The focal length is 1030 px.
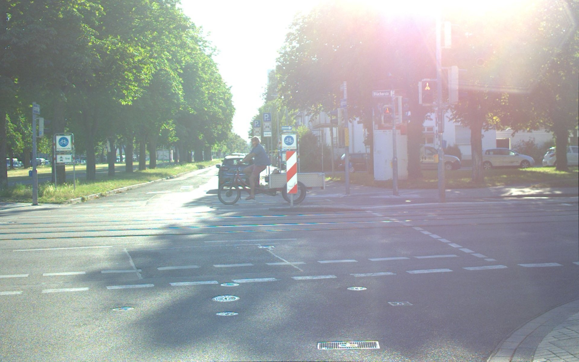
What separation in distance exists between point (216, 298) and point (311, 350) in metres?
2.79

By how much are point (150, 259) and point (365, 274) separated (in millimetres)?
3376

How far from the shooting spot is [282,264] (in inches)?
527

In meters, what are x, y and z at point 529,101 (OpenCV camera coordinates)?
(11.21, -3.48, 47.96)

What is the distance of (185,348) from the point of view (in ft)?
26.8

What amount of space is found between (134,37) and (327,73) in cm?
853

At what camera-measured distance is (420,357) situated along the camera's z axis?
7.83 m

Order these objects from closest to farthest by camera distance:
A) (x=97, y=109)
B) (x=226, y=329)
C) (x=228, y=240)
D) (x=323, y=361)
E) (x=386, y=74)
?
(x=323, y=361) < (x=226, y=329) < (x=228, y=240) < (x=386, y=74) < (x=97, y=109)

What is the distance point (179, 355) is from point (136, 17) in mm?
39782

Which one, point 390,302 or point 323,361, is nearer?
point 323,361

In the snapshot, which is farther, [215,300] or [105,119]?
[105,119]

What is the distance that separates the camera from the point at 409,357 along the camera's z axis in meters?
7.76

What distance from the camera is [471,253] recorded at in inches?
563

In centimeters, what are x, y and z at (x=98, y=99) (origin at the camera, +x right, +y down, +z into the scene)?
(-1084, -441, 5908)

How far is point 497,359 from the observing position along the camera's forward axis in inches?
302

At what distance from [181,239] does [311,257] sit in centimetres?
328

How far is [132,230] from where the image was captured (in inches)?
750

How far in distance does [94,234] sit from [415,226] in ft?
18.8

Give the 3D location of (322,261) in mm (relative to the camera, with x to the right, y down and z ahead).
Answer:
(460, 1112, 13735)

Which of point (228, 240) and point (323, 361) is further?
point (228, 240)

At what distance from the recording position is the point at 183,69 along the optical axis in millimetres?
77513

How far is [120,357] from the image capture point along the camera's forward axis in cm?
787

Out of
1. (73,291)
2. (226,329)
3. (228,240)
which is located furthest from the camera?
(228,240)
